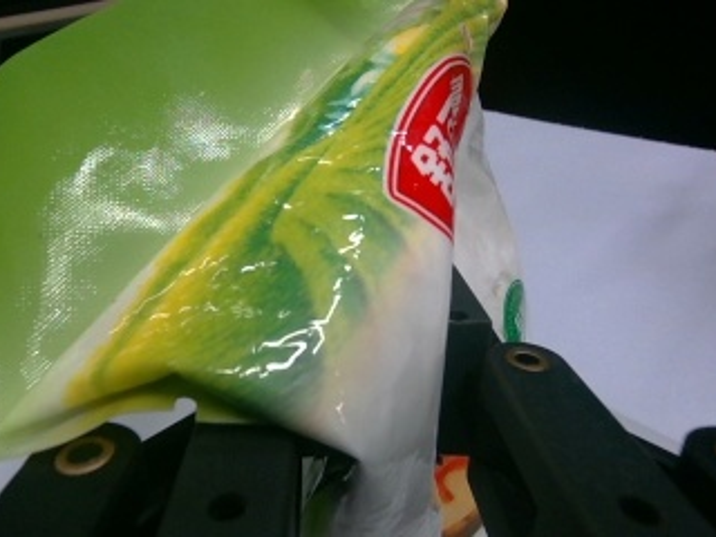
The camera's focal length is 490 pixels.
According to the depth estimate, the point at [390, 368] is 66 mm from the camera.
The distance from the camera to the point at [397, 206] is 74 mm.
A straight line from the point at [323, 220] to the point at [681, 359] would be 280 mm long.
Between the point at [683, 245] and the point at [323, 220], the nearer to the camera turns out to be the point at [323, 220].
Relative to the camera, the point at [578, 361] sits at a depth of 279 mm.
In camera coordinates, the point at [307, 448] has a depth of 64 mm.
